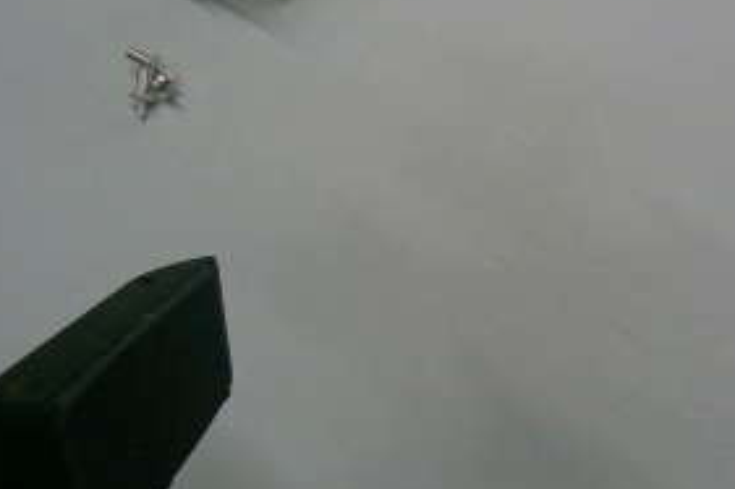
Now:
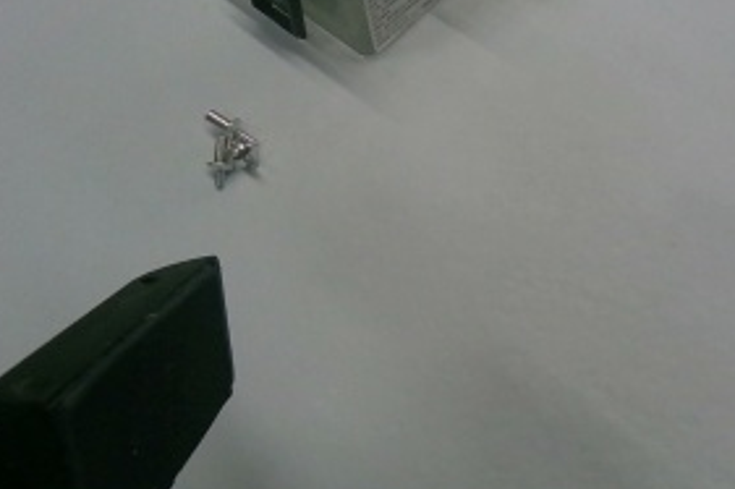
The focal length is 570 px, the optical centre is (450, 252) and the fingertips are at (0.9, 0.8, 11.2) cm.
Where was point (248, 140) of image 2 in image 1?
[168, 74]
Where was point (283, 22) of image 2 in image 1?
out of view
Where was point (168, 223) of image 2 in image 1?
[93, 152]
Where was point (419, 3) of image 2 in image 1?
out of view
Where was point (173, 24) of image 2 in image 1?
out of view
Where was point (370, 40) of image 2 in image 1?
out of view
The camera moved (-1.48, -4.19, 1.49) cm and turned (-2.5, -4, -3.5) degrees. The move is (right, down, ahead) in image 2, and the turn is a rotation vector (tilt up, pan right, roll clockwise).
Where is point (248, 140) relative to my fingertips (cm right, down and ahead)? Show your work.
In image 1: (168, 74)
Lens distortion: small
With the camera's turn undone = (168, 74) rotated by (2.5, 4, 3.5) degrees = (224, 37)
Disparity in y = 37 − 140 = -103 px
Pixels from centre = 37 − 252 = -215 px
Depth = (focal length × move down − pixels from centre × move ahead) ÷ disparity = (570 × (-4.19) − (-215) × 1.49) ÷ (-103) = (-2388.3 − (-320.35)) ÷ (-103) = -2067.95 ÷ (-103) = 20.1 cm
Right of the camera = (x − centre x) × depth ÷ focal length = (248 − 450) × 20.1 ÷ 570 = -7.1 cm
Down from the camera = (y − centre y) × depth ÷ focal length = (140 − 252) × 20.1 ÷ 570 = -3.9 cm
From the fingertips = (right, down, depth) − fingertips = (-7.1, -3.9, 20.1) − (0.9, 0.8, 11.2) = (-8.0, -4.7, 8.9) cm
If I closed now, would that point be between the fingertips? no
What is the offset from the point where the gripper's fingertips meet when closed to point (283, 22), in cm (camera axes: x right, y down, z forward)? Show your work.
In image 1: out of view, so can't triangulate
Estimated depth ≈ 20.8 cm
Right of the camera = (x − centre x) × depth ÷ focal length = (283 − 450) × 20.8 ÷ 570 = -6.1 cm
Down from the camera = (y − centre y) × depth ÷ focal length = (22 − 252) × 20.8 ÷ 570 = -8.4 cm
From the fingertips = (right, down, depth) − fingertips = (-6.1, -8.4, 20.8) − (0.9, 0.8, 11.2) = (-7.0, -9.2, 9.6) cm
If I closed now, would that point be between the fingertips? no
